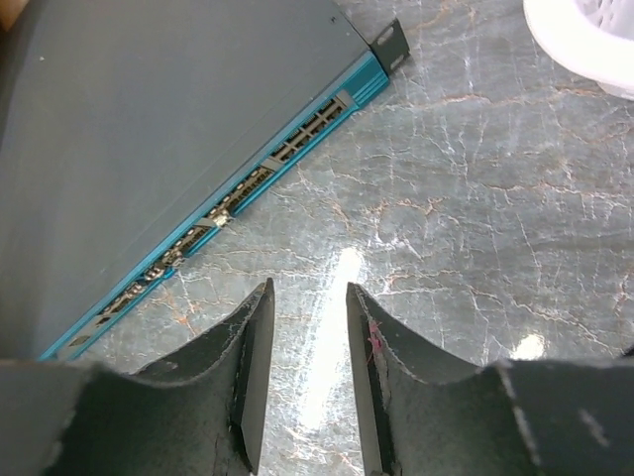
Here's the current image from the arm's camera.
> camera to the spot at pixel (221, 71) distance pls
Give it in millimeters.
Roughly 264 millimeters.
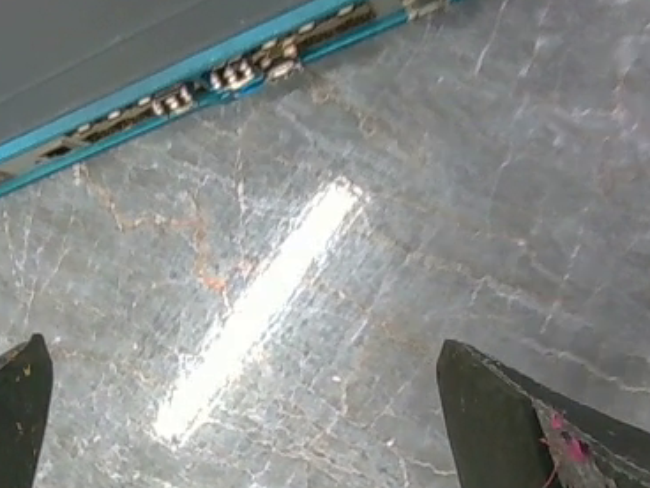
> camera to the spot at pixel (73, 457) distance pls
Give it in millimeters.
Roughly 289 millimeters.
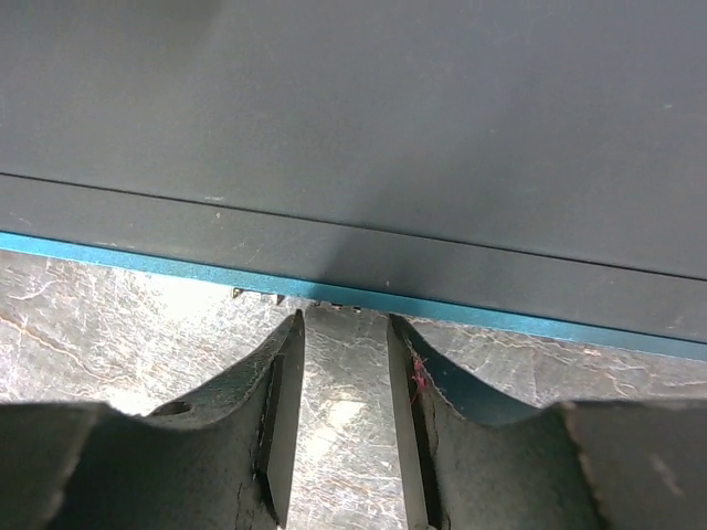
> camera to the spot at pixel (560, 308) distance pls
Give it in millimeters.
Roughly 109 millimeters.
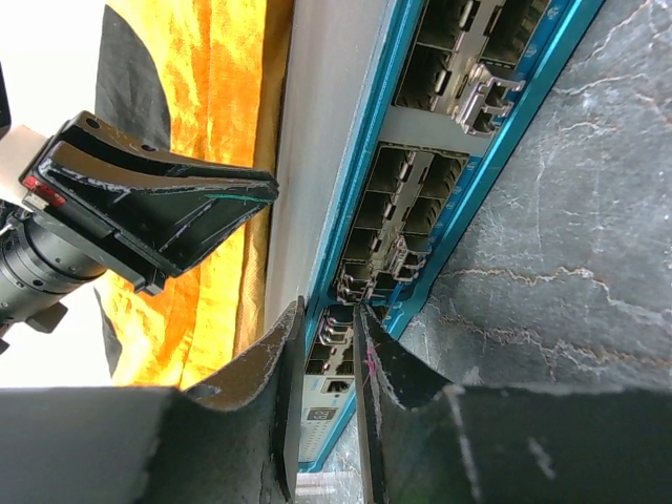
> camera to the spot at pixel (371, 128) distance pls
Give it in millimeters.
Roughly 100 millimeters.
